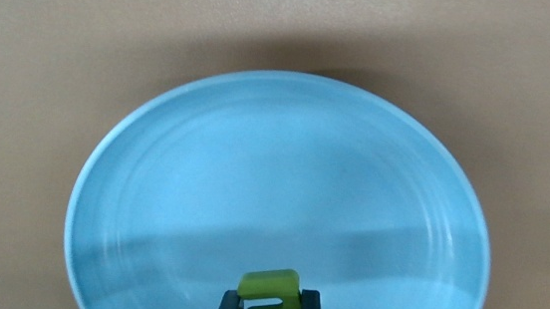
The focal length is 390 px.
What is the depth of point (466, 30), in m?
0.163
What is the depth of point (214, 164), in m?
0.182
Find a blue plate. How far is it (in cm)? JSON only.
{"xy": [242, 172], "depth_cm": 18.3}
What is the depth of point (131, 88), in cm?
17.5
